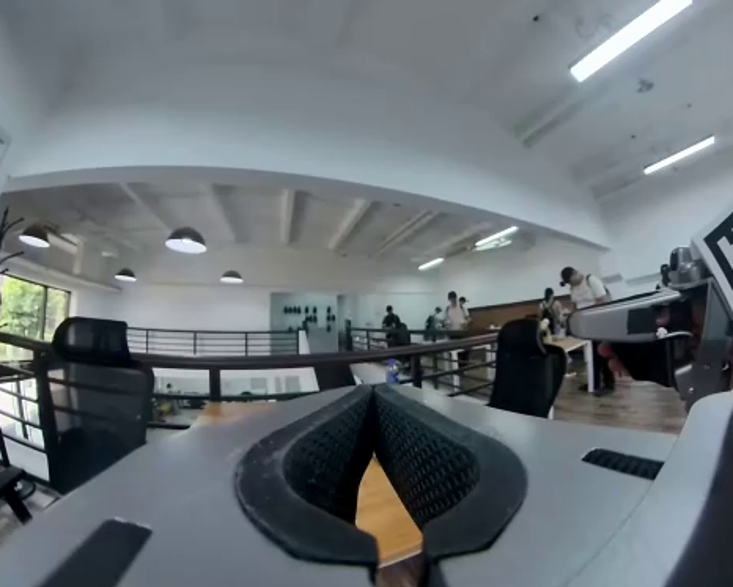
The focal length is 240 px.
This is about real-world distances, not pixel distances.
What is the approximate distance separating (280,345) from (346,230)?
355.6 cm

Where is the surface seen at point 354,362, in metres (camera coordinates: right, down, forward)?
(-0.075, 0.446, 1.510)

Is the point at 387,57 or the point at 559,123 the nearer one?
the point at 387,57

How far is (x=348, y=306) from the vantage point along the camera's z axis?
23.397 ft

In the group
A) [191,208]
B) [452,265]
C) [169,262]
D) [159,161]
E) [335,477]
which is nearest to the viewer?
[335,477]

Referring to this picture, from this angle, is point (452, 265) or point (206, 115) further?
point (452, 265)

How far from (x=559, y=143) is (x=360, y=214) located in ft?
12.596

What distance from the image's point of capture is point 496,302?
587.7cm

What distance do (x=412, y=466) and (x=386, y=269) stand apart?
284.41 inches

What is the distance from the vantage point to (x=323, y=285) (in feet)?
22.269

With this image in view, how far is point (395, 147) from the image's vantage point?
1830 millimetres

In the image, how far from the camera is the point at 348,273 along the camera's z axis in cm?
704.2

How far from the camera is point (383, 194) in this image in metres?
1.778

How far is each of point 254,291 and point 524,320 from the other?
6394 mm

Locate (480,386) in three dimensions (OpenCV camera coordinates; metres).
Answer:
(0.957, 0.800, 1.861)

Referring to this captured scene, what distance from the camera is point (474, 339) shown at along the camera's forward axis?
1887 millimetres

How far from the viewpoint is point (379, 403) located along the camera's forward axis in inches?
4.01
